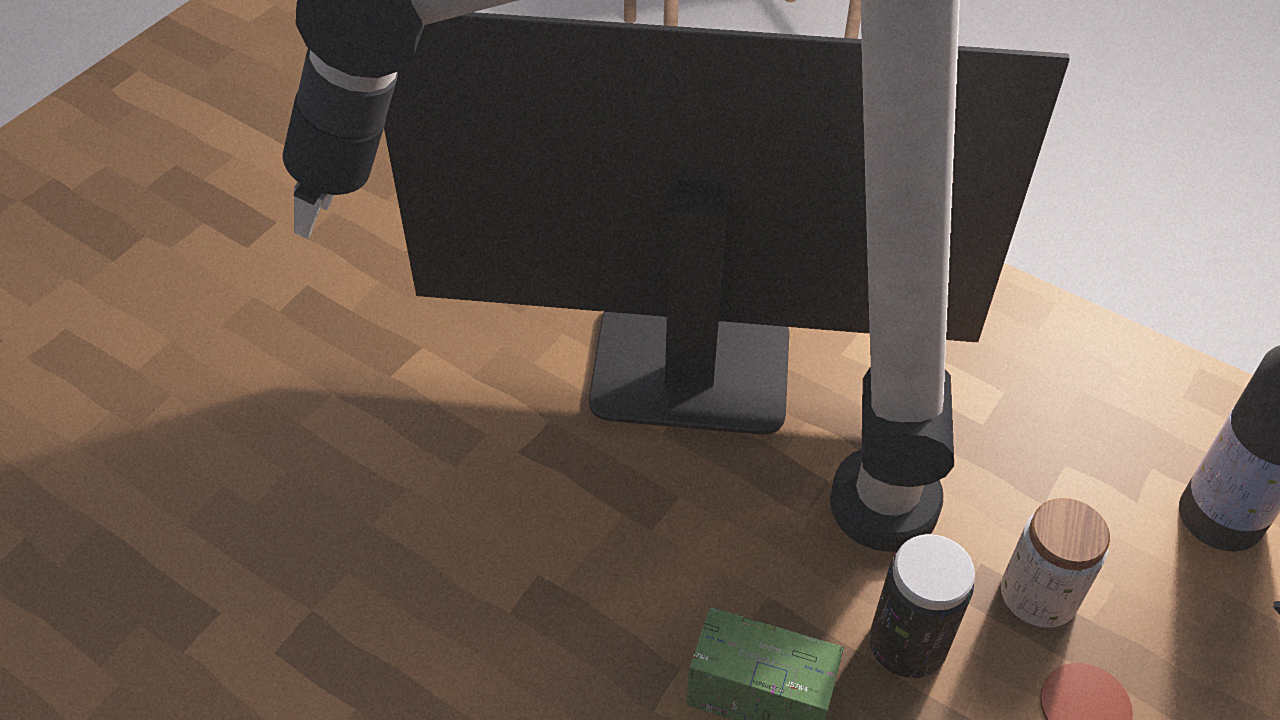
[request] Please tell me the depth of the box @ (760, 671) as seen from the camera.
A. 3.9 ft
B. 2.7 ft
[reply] A.
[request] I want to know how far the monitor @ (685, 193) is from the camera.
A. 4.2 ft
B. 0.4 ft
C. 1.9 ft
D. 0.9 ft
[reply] A.
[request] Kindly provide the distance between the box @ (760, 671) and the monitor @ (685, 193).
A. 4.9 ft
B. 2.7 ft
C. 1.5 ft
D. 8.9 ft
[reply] C.
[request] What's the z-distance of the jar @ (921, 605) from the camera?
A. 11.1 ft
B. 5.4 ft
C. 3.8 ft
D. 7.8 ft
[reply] C.
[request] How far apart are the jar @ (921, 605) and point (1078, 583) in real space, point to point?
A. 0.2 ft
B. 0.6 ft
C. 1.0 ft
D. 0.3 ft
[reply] B.
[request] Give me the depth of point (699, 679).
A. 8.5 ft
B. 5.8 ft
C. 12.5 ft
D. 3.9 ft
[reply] D.
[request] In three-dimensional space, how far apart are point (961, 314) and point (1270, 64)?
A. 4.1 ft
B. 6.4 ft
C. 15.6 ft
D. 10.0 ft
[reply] B.
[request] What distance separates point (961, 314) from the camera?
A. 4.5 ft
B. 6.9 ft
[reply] A.
